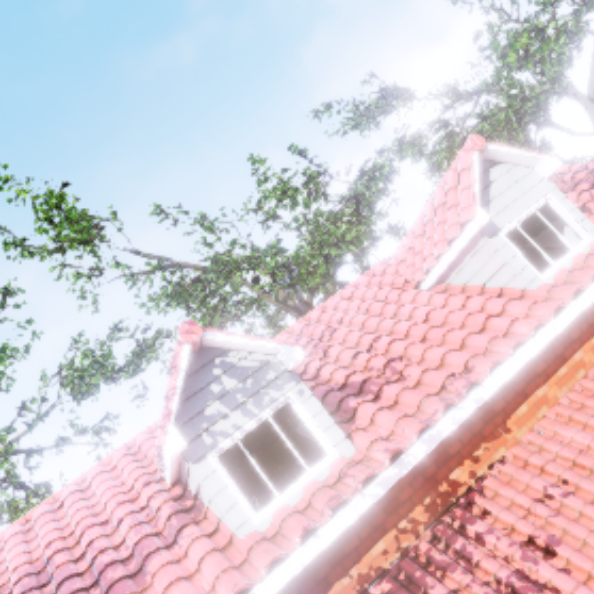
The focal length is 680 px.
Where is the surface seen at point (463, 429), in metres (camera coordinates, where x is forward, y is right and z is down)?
(10.05, 2.45, 1.89)

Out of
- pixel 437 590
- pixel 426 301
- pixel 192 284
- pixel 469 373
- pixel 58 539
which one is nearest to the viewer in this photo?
pixel 437 590

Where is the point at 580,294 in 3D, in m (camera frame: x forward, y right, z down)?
(11.10, 4.71, -0.06)

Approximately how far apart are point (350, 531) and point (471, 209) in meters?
5.40

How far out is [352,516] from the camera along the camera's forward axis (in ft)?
28.7

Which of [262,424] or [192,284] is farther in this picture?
[192,284]

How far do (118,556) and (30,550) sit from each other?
8.00 feet

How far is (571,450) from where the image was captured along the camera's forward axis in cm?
956

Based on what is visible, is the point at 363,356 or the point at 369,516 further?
the point at 363,356

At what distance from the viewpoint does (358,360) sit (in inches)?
473

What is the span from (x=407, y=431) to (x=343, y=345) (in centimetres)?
390

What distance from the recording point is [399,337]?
12.2 metres

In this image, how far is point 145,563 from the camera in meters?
9.68

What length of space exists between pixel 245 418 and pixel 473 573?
138 inches

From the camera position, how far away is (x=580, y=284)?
1073 centimetres

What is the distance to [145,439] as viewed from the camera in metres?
13.6

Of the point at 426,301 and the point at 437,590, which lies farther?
the point at 426,301

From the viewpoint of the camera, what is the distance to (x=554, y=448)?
383 inches

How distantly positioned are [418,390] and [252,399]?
2.45 metres

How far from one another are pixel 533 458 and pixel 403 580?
8.11 feet

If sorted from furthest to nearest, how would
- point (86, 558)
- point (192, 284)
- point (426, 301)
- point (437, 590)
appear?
point (192, 284), point (426, 301), point (86, 558), point (437, 590)

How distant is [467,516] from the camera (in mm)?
9359

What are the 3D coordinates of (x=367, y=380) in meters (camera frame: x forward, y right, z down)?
(11.19, 1.18, 1.31)
